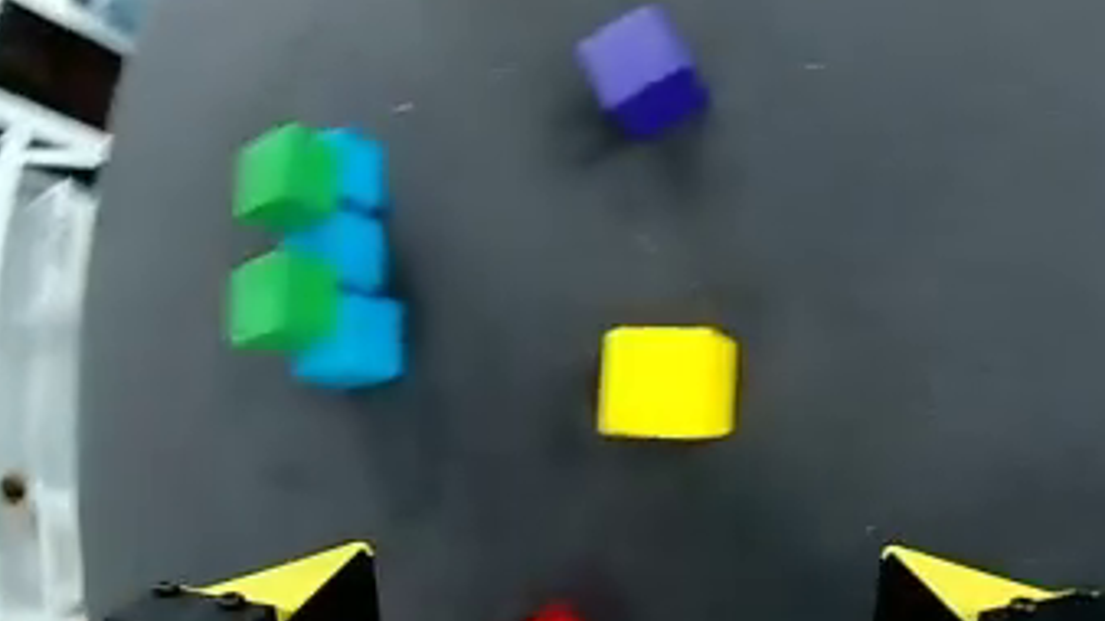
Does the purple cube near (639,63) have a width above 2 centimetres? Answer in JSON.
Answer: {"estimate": true}
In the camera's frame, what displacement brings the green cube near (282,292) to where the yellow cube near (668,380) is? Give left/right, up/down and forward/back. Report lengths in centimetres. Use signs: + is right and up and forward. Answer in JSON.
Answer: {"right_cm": 13.1, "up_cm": -2.5, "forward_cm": -3.0}
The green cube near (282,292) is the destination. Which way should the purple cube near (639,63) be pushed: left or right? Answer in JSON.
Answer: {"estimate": "left"}
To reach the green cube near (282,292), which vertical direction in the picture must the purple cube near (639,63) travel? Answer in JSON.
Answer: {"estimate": "down"}
